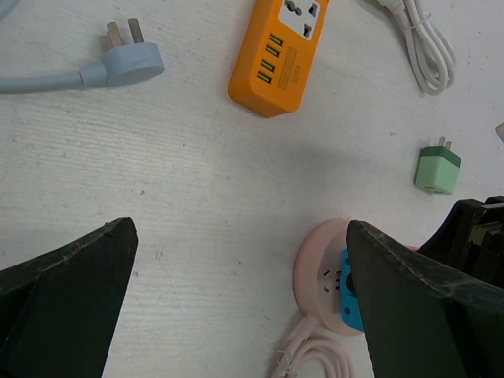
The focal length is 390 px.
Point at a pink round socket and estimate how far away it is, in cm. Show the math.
Position in the image: (319, 258)
Opposite edges: (317, 226), (328, 328)
Size in pixels = √((328 − 317)² + (328 − 226)²) = 103 px
True size ≈ 8.6 cm
Distance from the camera = focal length × true size / size in pixels = 390 × 8.6 / 103 = 32.6 cm
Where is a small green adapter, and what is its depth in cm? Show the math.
Position in the image: (440, 164)
Opposite edges: (433, 193), (444, 137)
Size in pixels = √((444 − 433)² + (193 − 137)²) = 57 px
True size ≈ 6.5 cm
Distance from the camera = focal length × true size / size in pixels = 390 × 6.5 / 57 = 44.5 cm
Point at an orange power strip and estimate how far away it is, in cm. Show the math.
Position in the image: (271, 72)
Opposite edges: (251, 15), (318, 35)
Size in pixels = √((318 − 251)² + (35 − 15)²) = 70 px
True size ≈ 5.6 cm
Distance from the camera = focal length × true size / size in pixels = 390 × 5.6 / 70 = 31.2 cm
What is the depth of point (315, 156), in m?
0.35
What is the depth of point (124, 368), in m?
0.26
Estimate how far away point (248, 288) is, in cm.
31.3
